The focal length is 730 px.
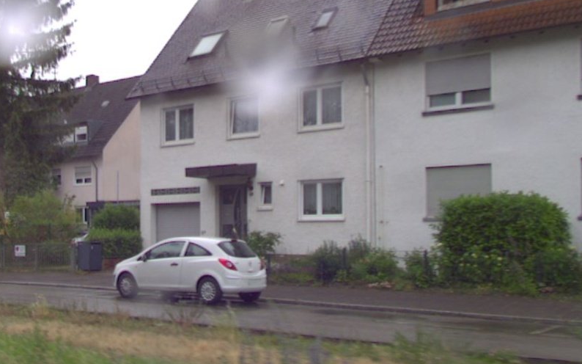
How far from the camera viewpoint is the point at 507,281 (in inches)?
696

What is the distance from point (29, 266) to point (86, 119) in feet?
100

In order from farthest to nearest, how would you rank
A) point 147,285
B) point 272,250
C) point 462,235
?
1. point 272,250
2. point 462,235
3. point 147,285

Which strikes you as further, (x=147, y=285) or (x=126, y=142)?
(x=126, y=142)

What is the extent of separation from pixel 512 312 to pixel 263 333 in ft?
21.8

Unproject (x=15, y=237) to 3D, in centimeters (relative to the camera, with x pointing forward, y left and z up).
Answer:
(2809, 1105, -213)

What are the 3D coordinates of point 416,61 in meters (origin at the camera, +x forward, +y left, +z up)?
(22.00, -3.43, 3.29)

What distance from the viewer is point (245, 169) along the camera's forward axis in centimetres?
2407

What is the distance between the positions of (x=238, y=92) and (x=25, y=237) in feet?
35.8

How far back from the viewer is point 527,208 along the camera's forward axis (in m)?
18.1

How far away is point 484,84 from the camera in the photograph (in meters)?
21.2

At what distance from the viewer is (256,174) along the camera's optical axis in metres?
24.5

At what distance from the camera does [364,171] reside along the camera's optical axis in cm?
2264

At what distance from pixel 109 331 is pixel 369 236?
1319cm

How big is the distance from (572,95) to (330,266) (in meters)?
7.19

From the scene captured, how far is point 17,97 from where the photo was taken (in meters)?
30.5

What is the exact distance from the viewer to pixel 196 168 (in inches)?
1017

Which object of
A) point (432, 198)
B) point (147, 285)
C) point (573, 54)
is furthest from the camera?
point (432, 198)

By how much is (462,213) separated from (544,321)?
500cm

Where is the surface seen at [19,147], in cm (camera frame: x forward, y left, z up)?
(2776, 1072, 140)

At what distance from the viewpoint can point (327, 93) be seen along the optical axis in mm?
23849

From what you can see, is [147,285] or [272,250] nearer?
[147,285]

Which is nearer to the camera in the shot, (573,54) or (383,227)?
(573,54)
